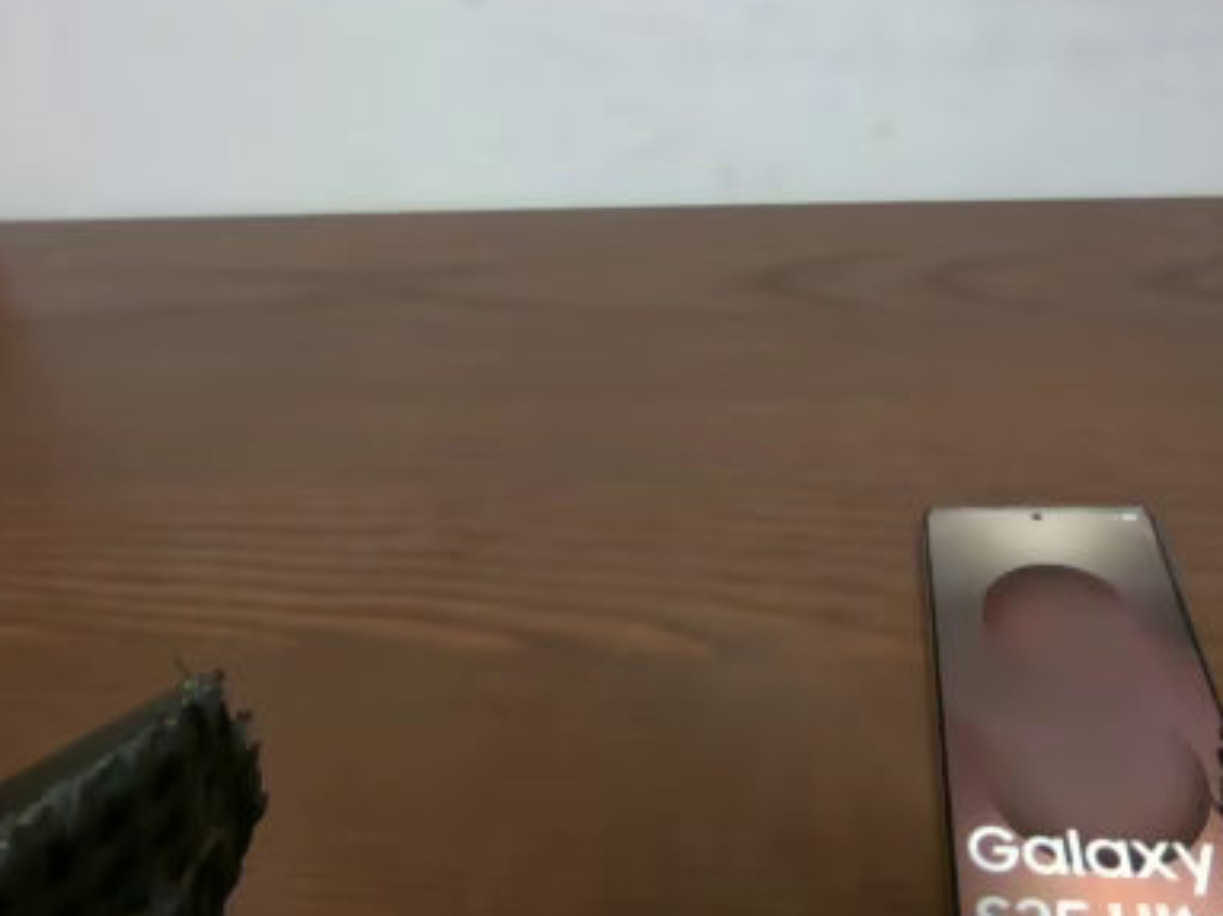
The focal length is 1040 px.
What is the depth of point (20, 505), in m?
0.404
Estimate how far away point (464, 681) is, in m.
0.315
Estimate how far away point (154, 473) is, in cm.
41.5
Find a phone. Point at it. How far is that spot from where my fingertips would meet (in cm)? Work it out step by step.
Where the fingertips would meet: at (703, 748), depth ≈ 9.5 cm
Phone: at (1077, 716), depth ≈ 28.9 cm
Forward = object depth - fingertip depth = 28.9 - 9.5 = 19.4 cm
Right of the fingertips ≈ 10.3 cm
Down from the fingertips ≈ 6.0 cm
Total distance = √(forward² + right² + down²) = √(19.4² + 10.3² + 6.0²) = 22.8 cm
